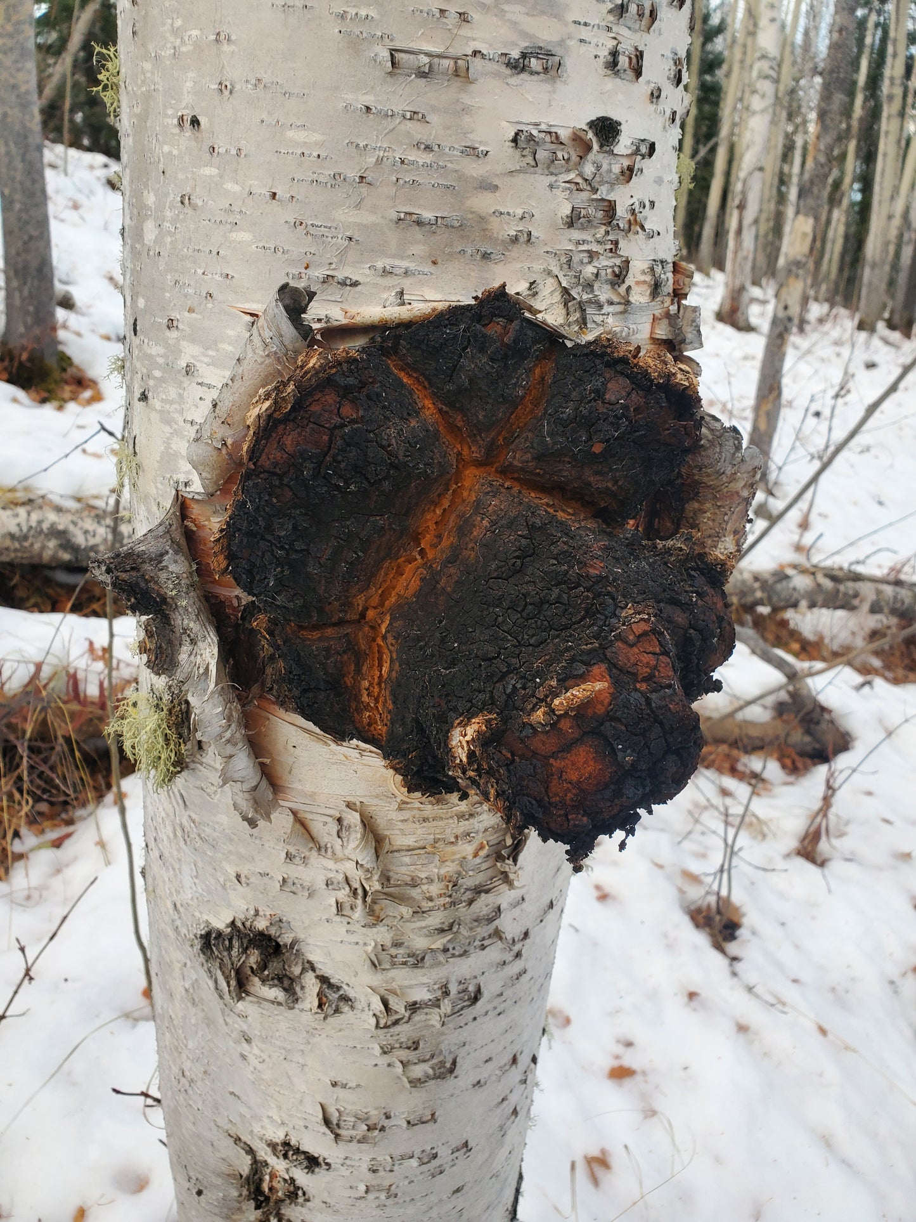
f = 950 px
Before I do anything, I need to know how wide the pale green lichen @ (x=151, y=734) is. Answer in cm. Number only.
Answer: 3.8
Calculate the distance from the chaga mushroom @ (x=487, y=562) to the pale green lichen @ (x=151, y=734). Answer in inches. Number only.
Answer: 8.8
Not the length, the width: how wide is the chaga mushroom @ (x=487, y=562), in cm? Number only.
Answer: 25.5
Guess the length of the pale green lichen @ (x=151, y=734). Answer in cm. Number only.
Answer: 5.5
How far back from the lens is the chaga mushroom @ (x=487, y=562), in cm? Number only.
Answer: 43.0
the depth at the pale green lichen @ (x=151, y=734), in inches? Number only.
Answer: 20.6
